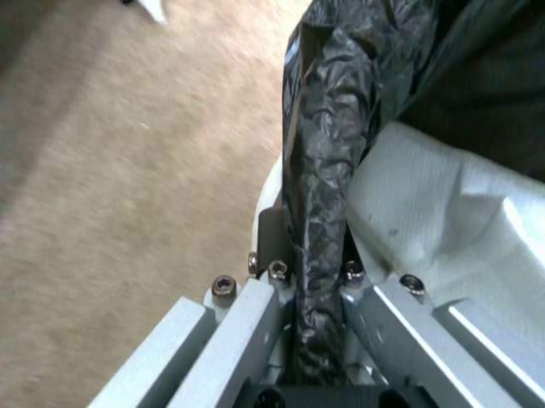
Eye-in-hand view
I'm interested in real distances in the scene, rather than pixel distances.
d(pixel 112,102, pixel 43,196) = 0.141 m
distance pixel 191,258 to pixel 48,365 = 0.182 m
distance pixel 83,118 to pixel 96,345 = 0.257 m
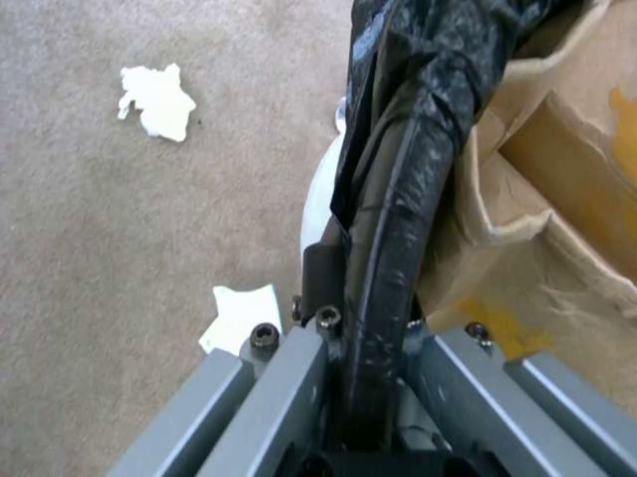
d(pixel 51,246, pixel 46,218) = 0.028 m
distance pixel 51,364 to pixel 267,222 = 0.275 m
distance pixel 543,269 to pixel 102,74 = 0.556 m
